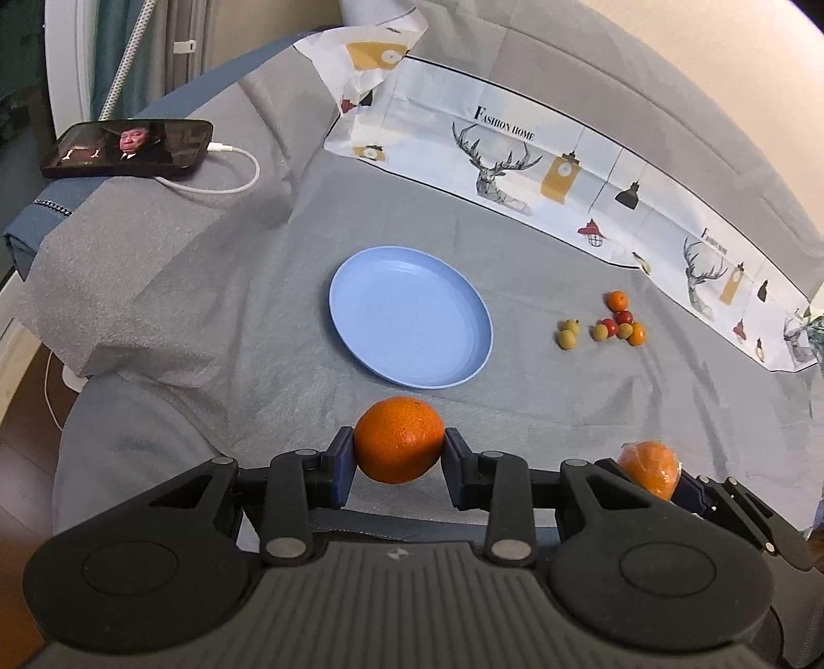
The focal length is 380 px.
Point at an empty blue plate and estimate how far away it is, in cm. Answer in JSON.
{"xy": [412, 316], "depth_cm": 44.7}
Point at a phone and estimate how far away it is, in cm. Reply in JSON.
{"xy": [129, 146], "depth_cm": 23.0}
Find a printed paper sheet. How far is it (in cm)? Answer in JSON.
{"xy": [541, 160], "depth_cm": 68.2}
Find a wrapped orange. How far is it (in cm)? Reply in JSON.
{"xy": [649, 465], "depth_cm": 15.5}
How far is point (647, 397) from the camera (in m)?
0.514
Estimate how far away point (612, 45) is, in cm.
48.3
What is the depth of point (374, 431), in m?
0.131
